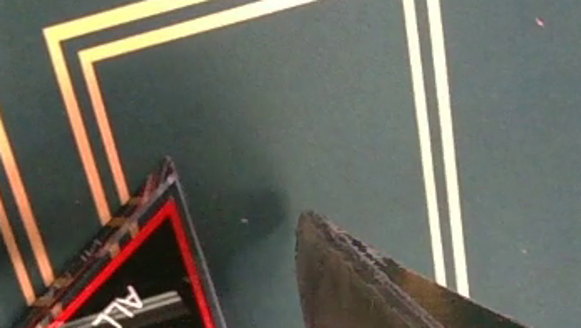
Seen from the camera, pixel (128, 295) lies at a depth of 0.15 metres.
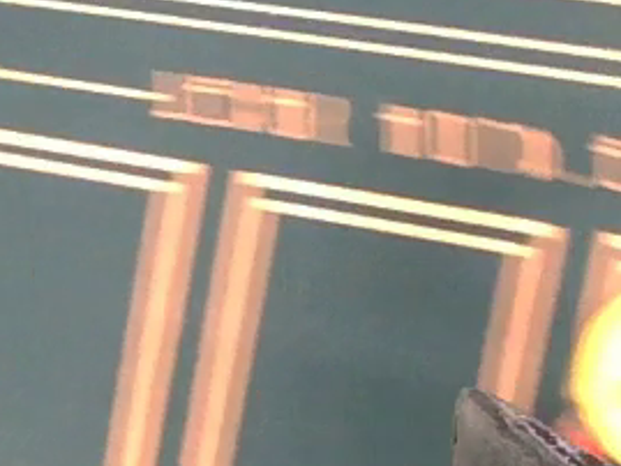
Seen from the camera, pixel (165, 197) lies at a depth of 0.26 metres.
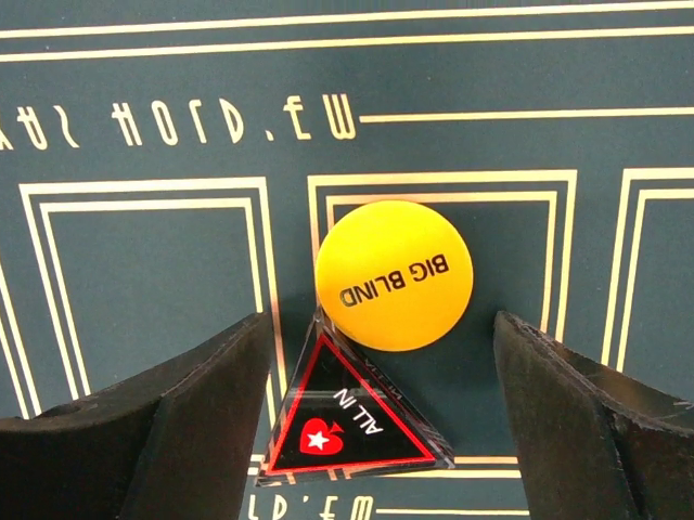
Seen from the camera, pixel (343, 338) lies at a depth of 0.15 metres.
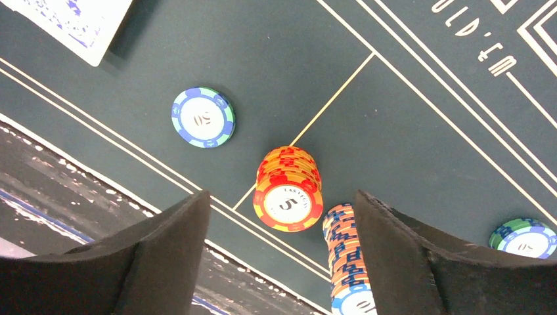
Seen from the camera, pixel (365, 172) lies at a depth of 0.20 metres.
